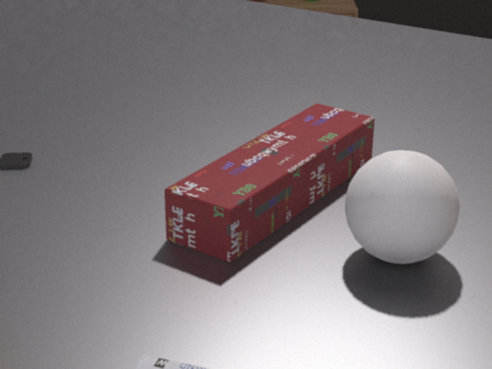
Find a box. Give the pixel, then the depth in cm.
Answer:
(267,181), 57.8 cm

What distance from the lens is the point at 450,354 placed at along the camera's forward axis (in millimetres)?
479

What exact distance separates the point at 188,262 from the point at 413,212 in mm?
137

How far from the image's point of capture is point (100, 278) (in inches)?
21.38

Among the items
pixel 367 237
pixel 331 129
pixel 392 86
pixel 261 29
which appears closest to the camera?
pixel 367 237

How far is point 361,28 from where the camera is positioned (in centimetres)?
99.8

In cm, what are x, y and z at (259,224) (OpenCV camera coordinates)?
(0.8, 2.5, 57.6)

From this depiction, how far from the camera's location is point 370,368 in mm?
468

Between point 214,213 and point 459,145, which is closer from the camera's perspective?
point 214,213

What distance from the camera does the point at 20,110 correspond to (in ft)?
2.56

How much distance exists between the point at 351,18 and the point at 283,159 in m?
0.47

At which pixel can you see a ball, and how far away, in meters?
(402, 207), 0.521 meters

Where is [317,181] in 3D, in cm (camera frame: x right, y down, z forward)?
(4.8, -0.2, 62.6)

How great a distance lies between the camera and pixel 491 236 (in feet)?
1.94

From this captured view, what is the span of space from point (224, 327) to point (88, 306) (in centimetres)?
7.7

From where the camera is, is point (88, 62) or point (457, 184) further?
point (88, 62)

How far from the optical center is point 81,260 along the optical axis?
1.840ft

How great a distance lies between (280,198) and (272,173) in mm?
17

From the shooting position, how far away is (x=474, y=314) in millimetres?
512
